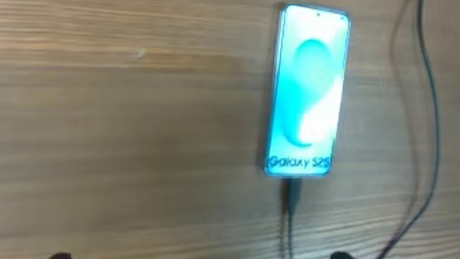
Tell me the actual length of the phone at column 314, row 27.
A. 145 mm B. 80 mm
A
